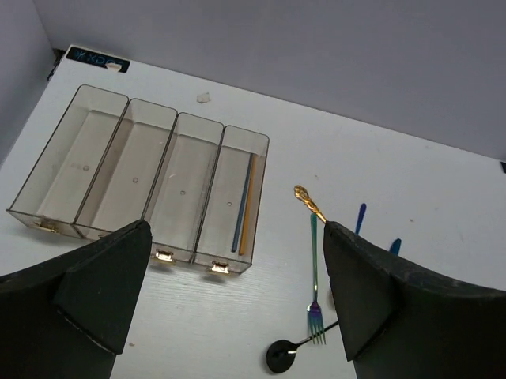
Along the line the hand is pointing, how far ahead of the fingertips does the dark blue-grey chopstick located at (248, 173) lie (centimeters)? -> 29.7 cm.
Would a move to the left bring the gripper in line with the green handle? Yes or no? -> No.
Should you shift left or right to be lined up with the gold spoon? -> Right.
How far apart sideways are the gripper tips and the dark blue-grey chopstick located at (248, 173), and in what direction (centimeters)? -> Right: 0.6 cm.
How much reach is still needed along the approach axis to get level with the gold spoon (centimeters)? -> 27.4 cm.
